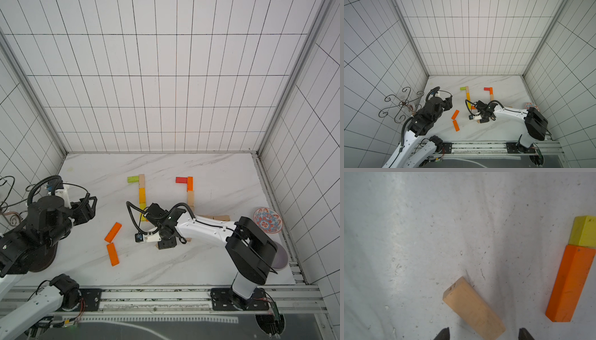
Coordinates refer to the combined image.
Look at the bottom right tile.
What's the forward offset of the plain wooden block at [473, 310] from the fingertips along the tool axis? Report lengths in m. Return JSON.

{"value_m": 0.025}

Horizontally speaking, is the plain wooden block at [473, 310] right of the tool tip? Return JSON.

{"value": false}

